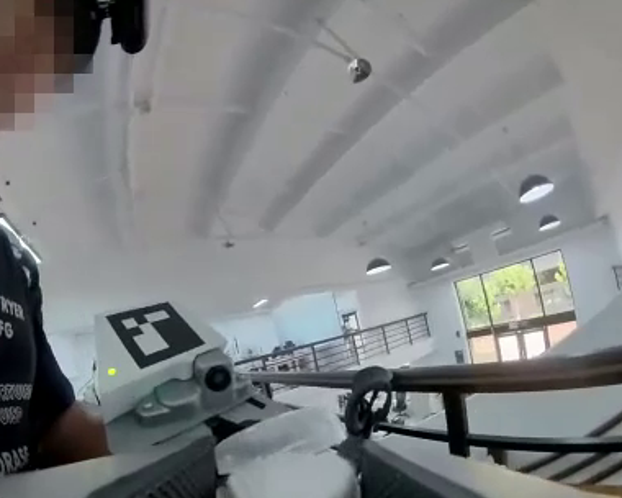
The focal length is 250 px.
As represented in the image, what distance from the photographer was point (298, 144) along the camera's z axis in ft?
11.68

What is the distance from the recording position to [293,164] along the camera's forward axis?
3916 millimetres

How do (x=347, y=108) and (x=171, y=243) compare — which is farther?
(x=171, y=243)

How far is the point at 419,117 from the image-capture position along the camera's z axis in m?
3.39

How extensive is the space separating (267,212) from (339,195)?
143.8 cm

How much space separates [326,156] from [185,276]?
3260 mm

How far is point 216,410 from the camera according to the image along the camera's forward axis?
131mm

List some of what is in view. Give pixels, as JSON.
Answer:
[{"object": "translucent lid", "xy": [272, 439]}]

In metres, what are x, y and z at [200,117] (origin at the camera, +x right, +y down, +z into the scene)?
(-1.144, -1.481, 2.540)

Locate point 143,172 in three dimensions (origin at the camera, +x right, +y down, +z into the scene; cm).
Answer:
(-204.2, -105.8, 279.3)

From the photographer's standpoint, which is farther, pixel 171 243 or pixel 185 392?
pixel 171 243

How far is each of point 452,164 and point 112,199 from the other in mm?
5388

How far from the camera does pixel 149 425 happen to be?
10.1cm

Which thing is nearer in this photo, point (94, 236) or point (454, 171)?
point (94, 236)

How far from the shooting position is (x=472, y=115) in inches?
132.56

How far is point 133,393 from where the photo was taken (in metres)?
0.10

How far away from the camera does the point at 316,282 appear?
5.63 m

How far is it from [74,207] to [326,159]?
366.1 cm
